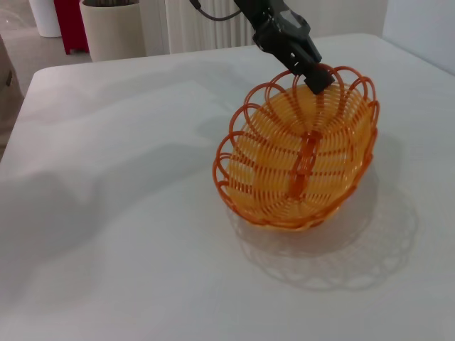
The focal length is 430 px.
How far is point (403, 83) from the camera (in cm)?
58.4
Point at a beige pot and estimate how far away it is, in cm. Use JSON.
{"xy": [114, 24], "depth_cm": 187.8}
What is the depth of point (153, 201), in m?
0.379
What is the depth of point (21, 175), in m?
0.422
